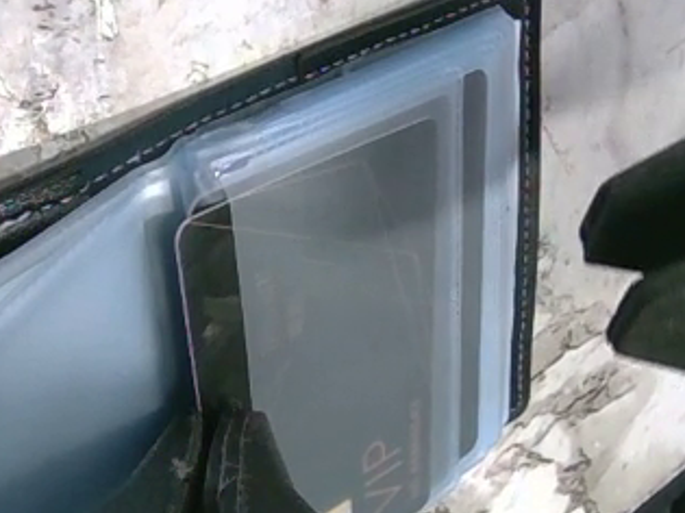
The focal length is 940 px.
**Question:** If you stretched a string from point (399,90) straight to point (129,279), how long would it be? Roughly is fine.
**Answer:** 6 centimeters.

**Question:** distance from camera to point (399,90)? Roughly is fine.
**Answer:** 16 centimeters.

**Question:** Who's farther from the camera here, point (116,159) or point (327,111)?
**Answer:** Point (327,111).

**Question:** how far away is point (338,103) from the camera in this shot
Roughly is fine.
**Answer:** 15 centimeters.

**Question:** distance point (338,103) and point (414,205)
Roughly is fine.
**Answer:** 3 centimeters.

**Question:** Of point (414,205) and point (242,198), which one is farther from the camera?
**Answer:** Point (414,205).

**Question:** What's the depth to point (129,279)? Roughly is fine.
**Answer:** 13 centimeters.

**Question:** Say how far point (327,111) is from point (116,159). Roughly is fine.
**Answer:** 4 centimeters.

